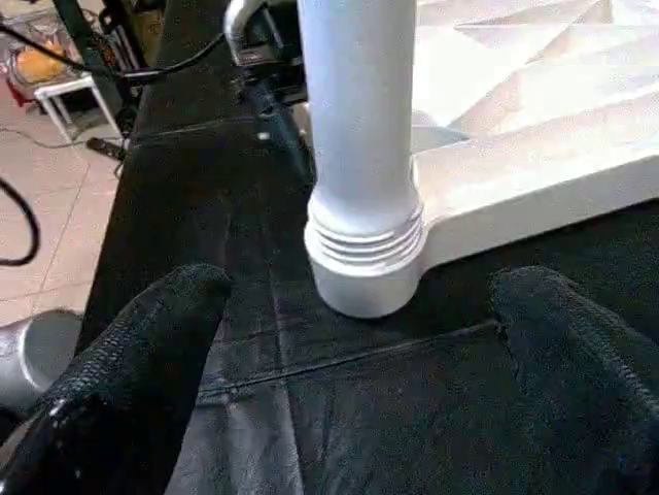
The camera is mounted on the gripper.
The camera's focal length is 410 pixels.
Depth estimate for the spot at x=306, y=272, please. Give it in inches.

10.6in

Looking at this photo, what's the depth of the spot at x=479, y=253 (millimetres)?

263mm

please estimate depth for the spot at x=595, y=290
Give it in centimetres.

23.4cm

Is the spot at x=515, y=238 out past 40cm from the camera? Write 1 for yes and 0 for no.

0

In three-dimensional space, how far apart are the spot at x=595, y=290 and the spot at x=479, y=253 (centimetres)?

6.8cm

